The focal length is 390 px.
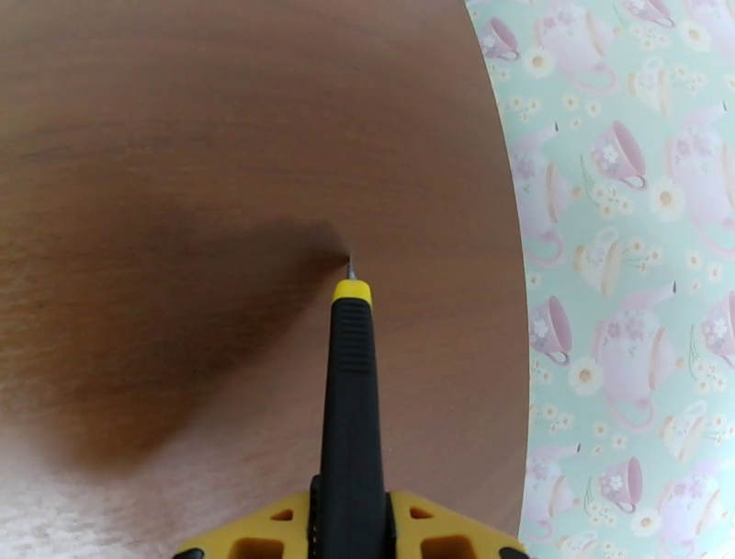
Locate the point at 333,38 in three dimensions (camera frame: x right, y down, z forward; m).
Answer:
(-0.012, -0.143, 0.166)

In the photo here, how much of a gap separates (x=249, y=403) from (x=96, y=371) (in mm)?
59

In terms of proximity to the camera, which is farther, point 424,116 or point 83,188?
point 424,116

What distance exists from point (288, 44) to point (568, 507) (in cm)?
47.7

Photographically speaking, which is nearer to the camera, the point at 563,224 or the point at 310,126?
the point at 310,126

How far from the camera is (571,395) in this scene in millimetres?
337

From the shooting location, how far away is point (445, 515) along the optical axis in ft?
0.23

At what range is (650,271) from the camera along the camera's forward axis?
0.27 m

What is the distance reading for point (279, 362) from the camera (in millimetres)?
148

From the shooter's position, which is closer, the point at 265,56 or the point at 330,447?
the point at 330,447

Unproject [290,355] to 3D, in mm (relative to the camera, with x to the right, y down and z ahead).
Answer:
(-26, 19, 152)

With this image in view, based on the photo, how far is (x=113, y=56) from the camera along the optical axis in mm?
97

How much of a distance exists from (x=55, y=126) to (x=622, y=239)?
15.64 inches

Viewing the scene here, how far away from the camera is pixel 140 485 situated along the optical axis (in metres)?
0.11

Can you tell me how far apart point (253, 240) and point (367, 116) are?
0.311 ft

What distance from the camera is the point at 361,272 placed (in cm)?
17.7

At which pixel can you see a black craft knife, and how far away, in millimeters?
[351, 394], 92 millimeters

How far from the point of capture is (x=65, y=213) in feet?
0.31
